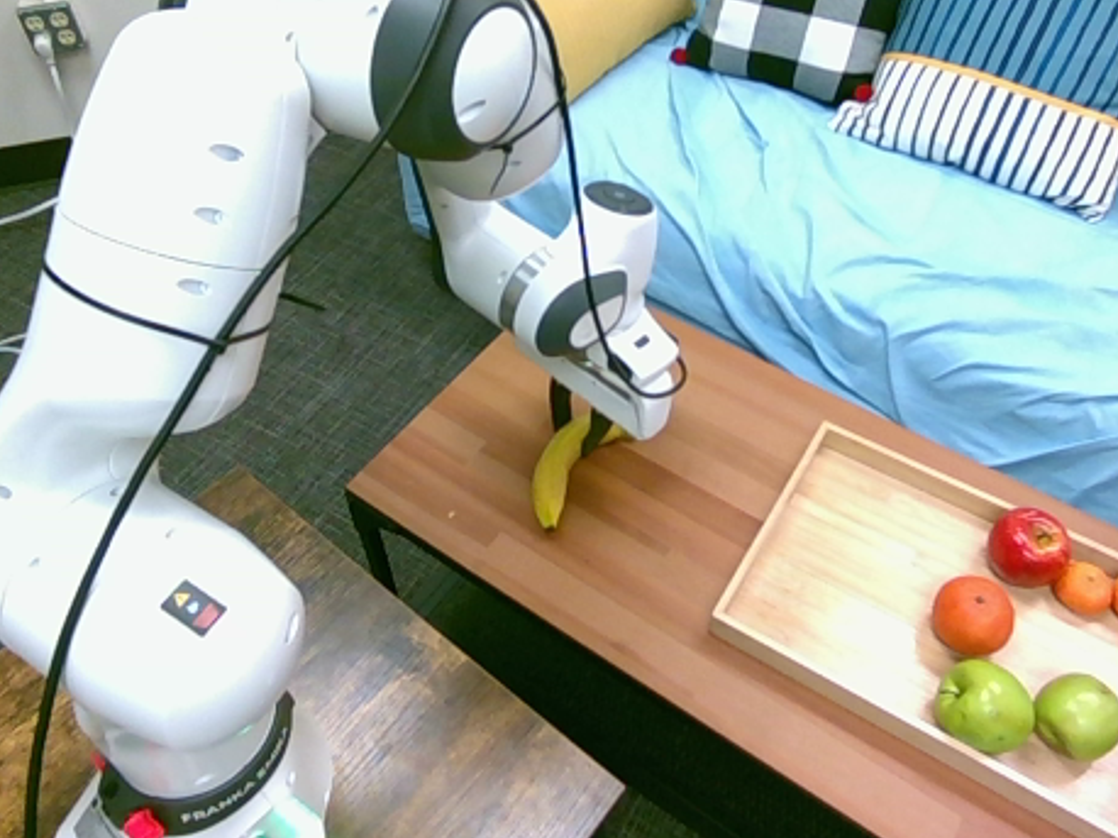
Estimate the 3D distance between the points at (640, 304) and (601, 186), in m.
0.13
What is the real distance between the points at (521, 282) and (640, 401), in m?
0.20
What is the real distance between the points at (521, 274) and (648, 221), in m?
0.13
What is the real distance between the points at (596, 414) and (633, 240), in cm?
24.9
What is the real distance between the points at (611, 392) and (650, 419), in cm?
5.4
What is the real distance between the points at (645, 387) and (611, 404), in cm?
6.6
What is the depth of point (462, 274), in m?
0.91
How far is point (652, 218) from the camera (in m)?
0.93
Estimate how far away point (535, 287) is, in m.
0.88
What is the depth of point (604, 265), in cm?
89.2
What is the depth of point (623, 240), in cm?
90.3
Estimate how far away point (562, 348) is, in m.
0.89
